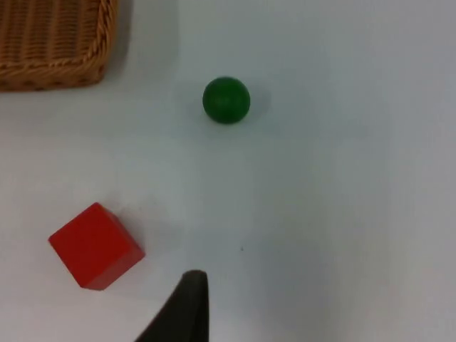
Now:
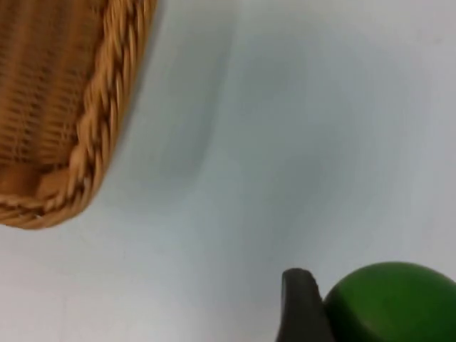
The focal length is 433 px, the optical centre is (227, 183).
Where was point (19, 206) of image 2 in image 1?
[69, 62]
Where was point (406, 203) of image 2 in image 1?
[322, 39]
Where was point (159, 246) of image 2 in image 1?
[165, 107]
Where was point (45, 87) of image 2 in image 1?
[71, 26]
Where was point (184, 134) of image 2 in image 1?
[163, 38]
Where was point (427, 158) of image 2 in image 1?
[327, 9]
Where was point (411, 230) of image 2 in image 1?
[332, 54]
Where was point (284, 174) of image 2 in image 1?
[234, 44]
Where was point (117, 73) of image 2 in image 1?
out of view
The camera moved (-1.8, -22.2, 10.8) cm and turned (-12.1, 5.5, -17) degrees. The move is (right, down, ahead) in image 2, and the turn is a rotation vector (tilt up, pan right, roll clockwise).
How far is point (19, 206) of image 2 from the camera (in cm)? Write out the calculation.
In image 1: (69, 62)
Lens distortion: small
With the camera's turn undone = (69, 62) rotated by (12.1, -5.5, 17) degrees = (65, -106)
Parallax in y = -106 - 206 = -312 px
Pixels from centre = -106 - 183 = -289 px
Depth = (focal length * move down - pixels from centre * move ahead) / parallax = (433 * (-22.2) - (-289) * 10.8) / (-312) = (-9612.6 - (-3121.2)) / (-312) = -6491.4 / (-312) = 20.8 cm
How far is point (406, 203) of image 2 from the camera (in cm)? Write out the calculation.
In image 1: (322, 39)
Lens distortion: small
With the camera's turn undone = (322, 39) rotated by (12.1, -5.5, 17) degrees = (341, -34)
Parallax in y = -34 - 203 = -237 px
Pixels from centre = -34 - 183 = -217 px
Depth = (focal length * move down - pixels from centre * move ahead) / parallax = (433 * (-22.2) - (-217) * 10.8) / (-237) = (-9612.6 - (-2343.6)) / (-237) = -7269 / (-237) = 30.7 cm
